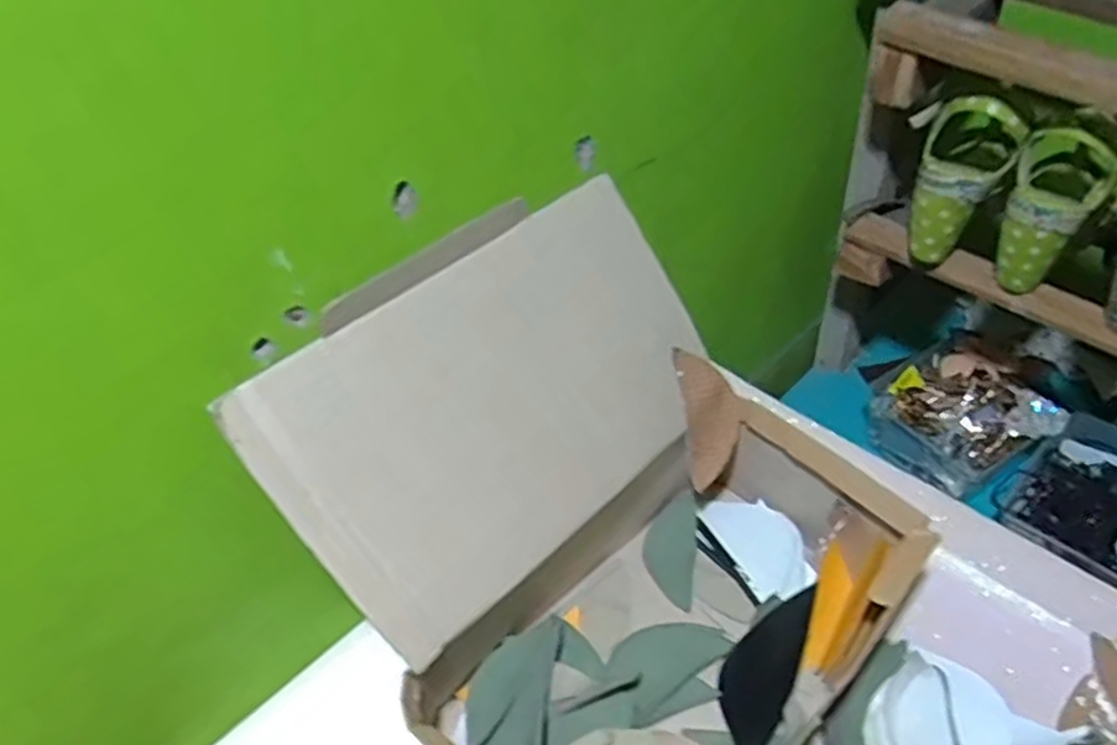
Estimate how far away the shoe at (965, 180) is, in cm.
75.7
